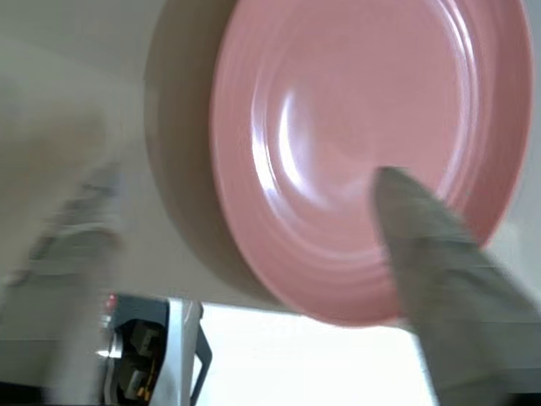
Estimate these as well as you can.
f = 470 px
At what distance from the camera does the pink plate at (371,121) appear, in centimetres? About 25.3 centimetres from the camera.
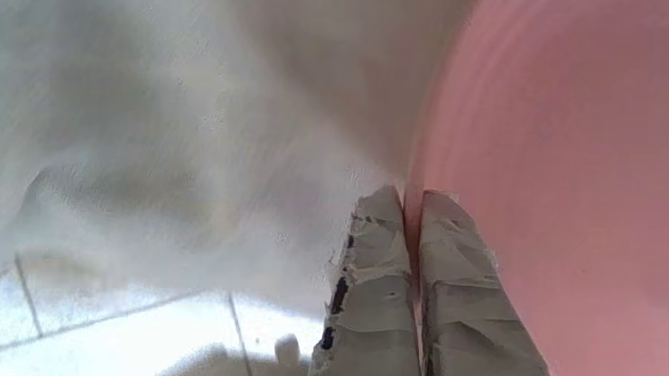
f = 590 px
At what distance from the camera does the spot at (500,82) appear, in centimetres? About 16.6 centimetres from the camera.
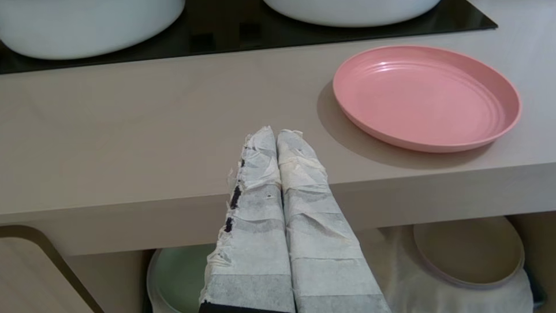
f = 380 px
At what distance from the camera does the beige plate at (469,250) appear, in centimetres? About 78.5 centimetres from the camera.
